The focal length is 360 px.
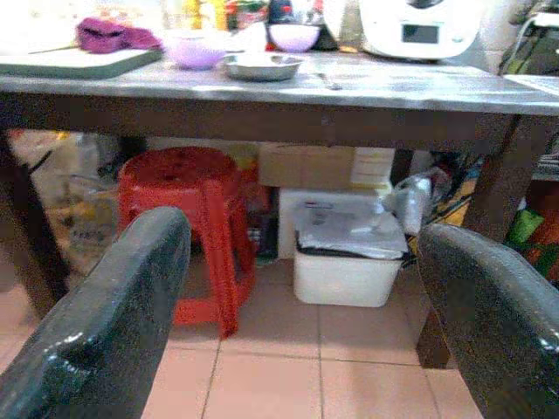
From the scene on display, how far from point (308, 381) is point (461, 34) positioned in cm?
95.3

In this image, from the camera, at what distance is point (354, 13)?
3.548 ft

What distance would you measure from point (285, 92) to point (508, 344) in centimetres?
53.8

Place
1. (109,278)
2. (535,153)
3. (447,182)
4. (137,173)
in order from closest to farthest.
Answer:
(109,278)
(535,153)
(137,173)
(447,182)

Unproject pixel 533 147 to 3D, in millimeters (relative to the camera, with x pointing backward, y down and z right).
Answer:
(-607, -102, 429)

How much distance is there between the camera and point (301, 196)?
3.763 feet

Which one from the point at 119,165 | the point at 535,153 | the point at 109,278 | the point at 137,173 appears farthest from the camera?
the point at 119,165

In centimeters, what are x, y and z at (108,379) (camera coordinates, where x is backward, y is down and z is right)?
(-5.9, 2.9, -2.9)

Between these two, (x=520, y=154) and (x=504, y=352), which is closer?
(x=504, y=352)

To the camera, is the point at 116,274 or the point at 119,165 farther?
the point at 119,165

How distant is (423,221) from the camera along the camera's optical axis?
3.508ft

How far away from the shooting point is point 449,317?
0.287ft

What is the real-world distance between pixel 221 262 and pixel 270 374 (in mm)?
324

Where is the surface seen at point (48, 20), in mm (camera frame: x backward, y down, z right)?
(-1090, -577, -729)

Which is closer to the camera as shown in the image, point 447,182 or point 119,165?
point 447,182

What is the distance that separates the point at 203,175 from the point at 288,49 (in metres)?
0.44

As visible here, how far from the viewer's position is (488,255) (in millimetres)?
75

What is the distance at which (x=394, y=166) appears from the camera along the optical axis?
1.25 metres

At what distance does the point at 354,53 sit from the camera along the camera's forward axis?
1.00 meters

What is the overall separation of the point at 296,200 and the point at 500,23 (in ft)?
2.78

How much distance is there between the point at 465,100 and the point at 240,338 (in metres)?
0.82

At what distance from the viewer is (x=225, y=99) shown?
1.873ft

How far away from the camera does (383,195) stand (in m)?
1.15
